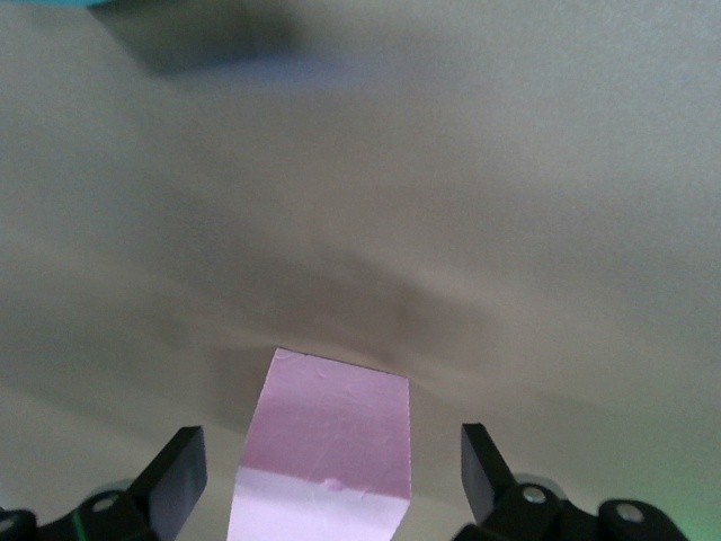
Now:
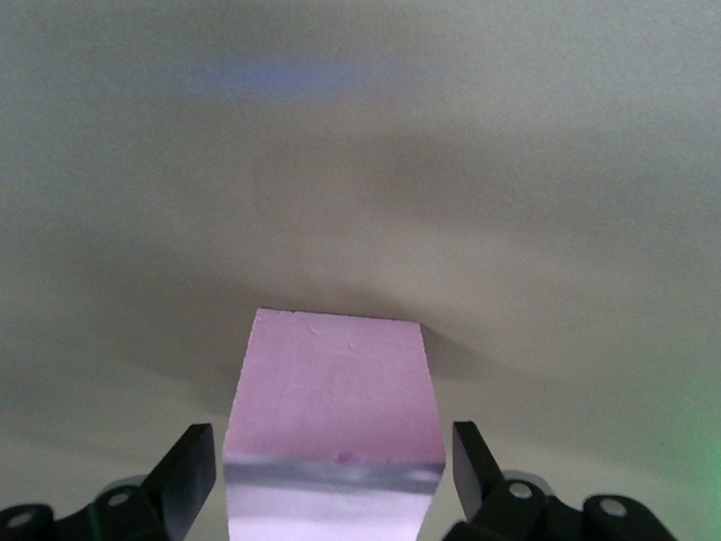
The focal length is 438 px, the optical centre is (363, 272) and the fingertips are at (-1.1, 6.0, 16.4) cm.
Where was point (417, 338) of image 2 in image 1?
[404, 392]
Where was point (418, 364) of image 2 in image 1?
[401, 415]
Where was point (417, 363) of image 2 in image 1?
[401, 414]
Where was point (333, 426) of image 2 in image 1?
[325, 458]
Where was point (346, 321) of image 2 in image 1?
[348, 369]
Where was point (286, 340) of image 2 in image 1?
[297, 379]
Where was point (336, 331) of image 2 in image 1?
[338, 377]
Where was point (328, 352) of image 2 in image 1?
[329, 394]
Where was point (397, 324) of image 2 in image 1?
[390, 377]
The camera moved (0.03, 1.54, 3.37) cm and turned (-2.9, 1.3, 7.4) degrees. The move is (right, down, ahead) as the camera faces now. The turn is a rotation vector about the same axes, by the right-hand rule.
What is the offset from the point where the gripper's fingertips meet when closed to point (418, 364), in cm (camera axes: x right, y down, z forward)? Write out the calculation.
In image 1: (401, 415)
Lens distortion: small
Corrected for the turn = (401, 415) rotated by (2.9, -1.3, -7.4) degrees = (407, 385)
Parallax in y = 385 - 364 = 21 px
Pixels from centre = 385 - 272 = 113 px
Depth = (focal length · move down - pixels from centre · move ahead) / parallax = (438 · 1.54 - 113 · 3.37) / 21 = (674.52 - 380.81) / 21 = 293.71 / 21 = 14.0 cm
Right of the camera = (x - centre x) · depth / focal length = (418 - 363) · 14.0 / 438 = 1.8 cm
Down from the camera = (y - centre y) · depth / focal length = (364 - 272) · 14.0 / 438 = 2.9 cm
From the fingertips = (right, down, depth) - fingertips = (1.8, 2.9, 14.0) - (-1.1, 6.0, 16.4) = (2.9, -3.1, -2.4) cm
Would the fingertips close on that exact spot? no
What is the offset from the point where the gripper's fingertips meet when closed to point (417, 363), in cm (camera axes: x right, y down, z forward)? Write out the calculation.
In image 1: (401, 414)
Lens distortion: small
Corrected for the turn = (401, 414) rotated by (2.9, -1.3, -7.4) degrees = (407, 384)
Parallax in y = 384 - 363 = 21 px
Pixels from centre = 384 - 272 = 112 px
Depth = (focal length · move down - pixels from centre · move ahead) / parallax = (438 · 1.54 - 112 · 3.37) / 21 = (674.52 - 377.44) / 21 = 297.08 / 21 = 14.1 cm
Right of the camera = (x - centre x) · depth / focal length = (417 - 363) · 14.1 / 438 = 1.7 cm
Down from the camera = (y - centre y) · depth / focal length = (363 - 272) · 14.1 / 438 = 2.9 cm
From the fingertips = (right, down, depth) - fingertips = (1.7, 2.9, 14.1) - (-1.1, 6.0, 16.4) = (2.8, -3.1, -2.3) cm
Would the fingertips close on that exact spot? no
